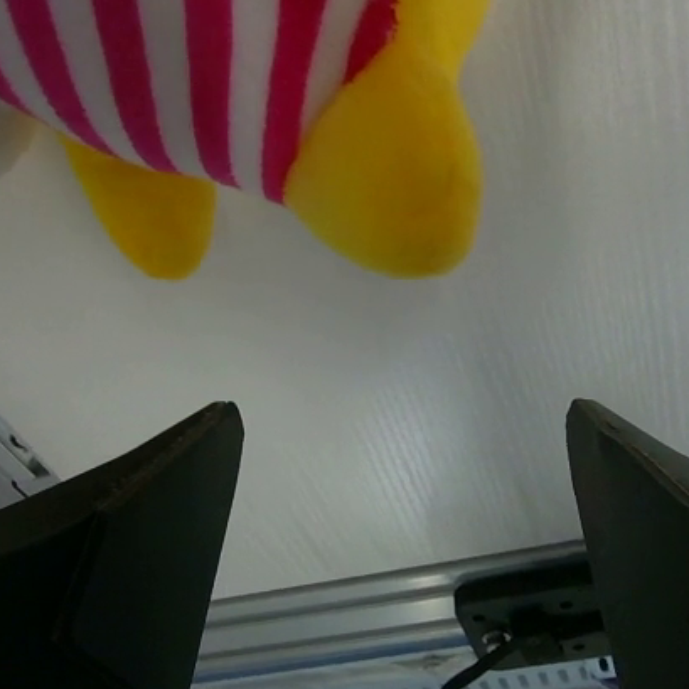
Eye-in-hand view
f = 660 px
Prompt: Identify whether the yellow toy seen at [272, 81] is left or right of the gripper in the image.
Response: Left

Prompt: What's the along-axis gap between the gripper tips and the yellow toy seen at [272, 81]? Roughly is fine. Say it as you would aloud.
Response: One centimetre

